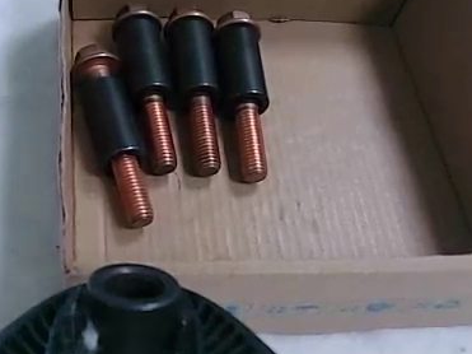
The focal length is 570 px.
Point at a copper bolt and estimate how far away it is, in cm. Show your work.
Pixel: (248, 119)
Opposite edges: (246, 103), (254, 183)
Apparent size = sqrt((254 - 246)**2 + (183 - 103)**2) = 80 px
True size ~ 3.1 cm
Depth = focal length * true size / apparent size = 570 * 3.1 / 80 = 22.1 cm
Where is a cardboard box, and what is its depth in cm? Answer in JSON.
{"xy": [398, 214], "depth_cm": 21.4}
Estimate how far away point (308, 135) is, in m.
0.23
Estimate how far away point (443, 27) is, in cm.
22.9
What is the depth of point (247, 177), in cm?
21.1
